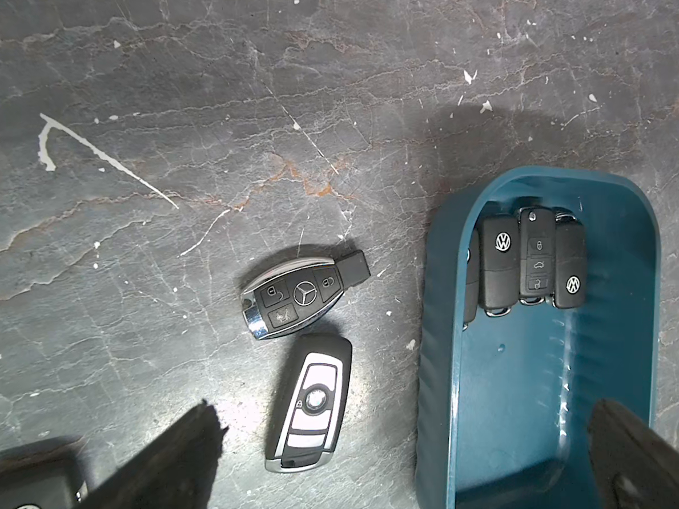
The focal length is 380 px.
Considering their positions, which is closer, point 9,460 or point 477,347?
point 9,460

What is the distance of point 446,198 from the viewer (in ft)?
0.841

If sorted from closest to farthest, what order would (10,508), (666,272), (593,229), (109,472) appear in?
(10,508) → (109,472) → (593,229) → (666,272)

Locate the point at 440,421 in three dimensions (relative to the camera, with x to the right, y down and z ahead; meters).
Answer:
(0.058, 0.087, 0.218)

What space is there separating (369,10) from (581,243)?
0.727 ft

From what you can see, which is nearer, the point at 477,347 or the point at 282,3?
the point at 282,3

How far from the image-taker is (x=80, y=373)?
0.221 meters

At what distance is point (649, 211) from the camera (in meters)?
0.226

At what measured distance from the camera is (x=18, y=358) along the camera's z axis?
0.214m

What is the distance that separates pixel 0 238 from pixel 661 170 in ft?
1.559

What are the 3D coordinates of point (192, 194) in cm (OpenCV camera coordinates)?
(-7.7, -3.2, 22.2)

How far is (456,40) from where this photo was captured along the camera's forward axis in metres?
0.248

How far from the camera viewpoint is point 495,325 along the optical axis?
0.913 ft

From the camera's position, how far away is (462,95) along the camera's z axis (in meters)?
0.254

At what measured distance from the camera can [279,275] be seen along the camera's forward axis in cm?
22.5

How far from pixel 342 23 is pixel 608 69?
0.238m

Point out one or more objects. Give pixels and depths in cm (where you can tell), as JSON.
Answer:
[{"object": "box wall", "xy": [442, 359]}, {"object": "silver-faced key", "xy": [310, 407], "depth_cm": 23.4}]

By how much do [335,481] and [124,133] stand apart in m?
0.226
